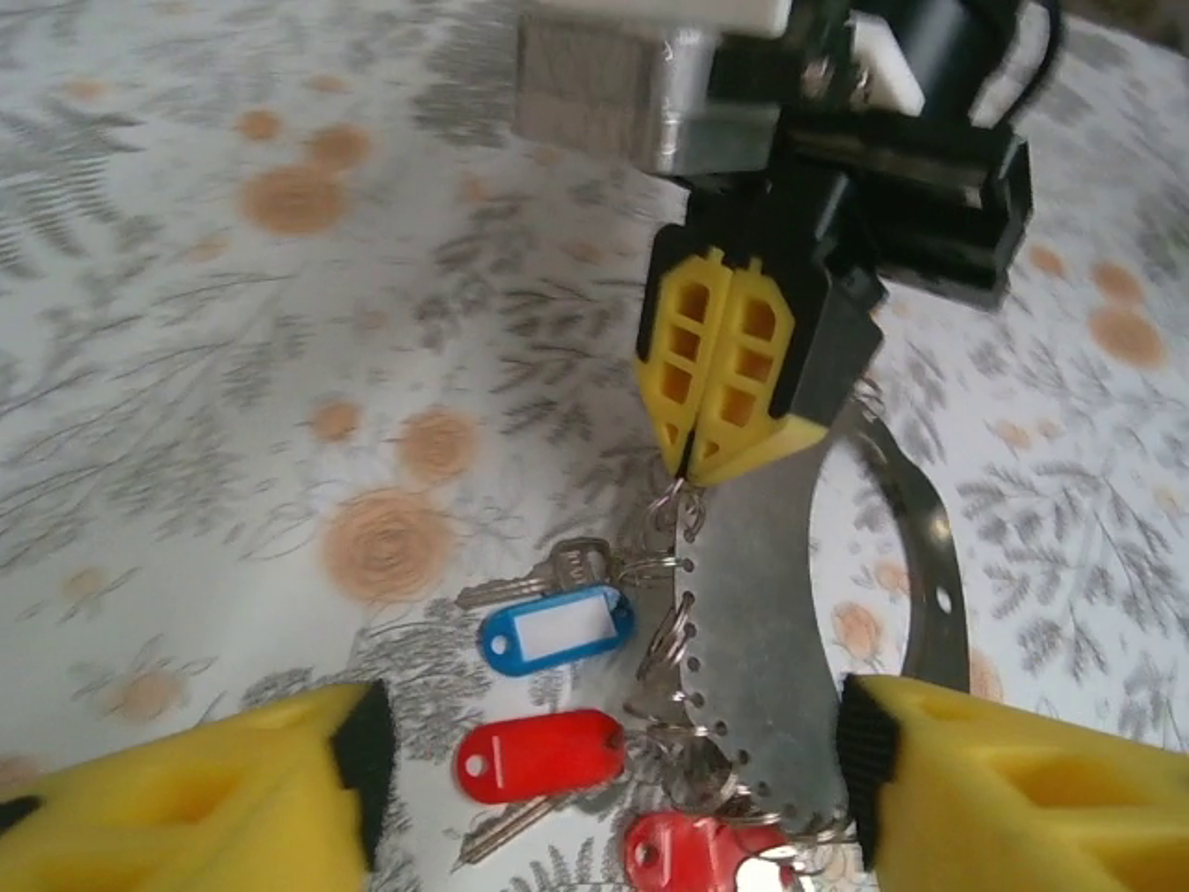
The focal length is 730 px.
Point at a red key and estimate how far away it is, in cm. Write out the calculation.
Location: (517, 760)
Edge pixels: (455, 770), (624, 742)
Apparent span = sqrt((624 - 455)^2 + (770 - 742)^2) = 171 px
True span ≈ 4.9 cm
Distance = focal length * true span / apparent span = 730 * 4.9 / 171 = 20.9 cm
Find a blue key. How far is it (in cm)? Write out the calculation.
Location: (554, 630)
Edge pixels: (482, 650), (631, 609)
Apparent span = sqrt((631 - 482)^2 + (650 - 609)^2) = 155 px
True span ≈ 4.9 cm
Distance = focal length * true span / apparent span = 730 * 4.9 / 155 = 23.1 cm
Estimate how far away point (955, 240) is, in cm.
17.3
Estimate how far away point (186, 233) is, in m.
0.30
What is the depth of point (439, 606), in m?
0.23
